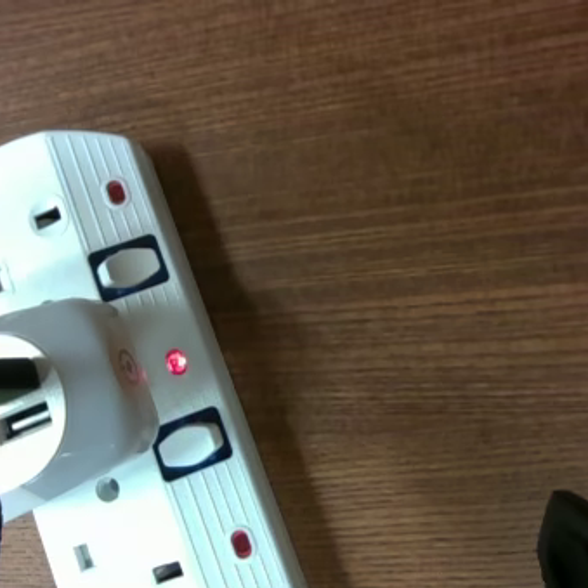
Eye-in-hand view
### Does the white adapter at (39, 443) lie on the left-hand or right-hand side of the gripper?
left

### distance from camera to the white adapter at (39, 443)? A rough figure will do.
13 cm

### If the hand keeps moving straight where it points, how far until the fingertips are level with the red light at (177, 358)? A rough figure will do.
7 cm

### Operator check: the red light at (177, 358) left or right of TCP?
left

